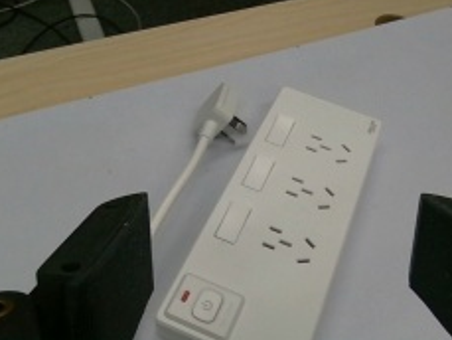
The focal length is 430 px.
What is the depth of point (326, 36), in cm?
44.7
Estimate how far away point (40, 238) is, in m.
0.281
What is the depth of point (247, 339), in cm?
23.6
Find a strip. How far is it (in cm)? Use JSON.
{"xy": [299, 210], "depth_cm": 28.5}
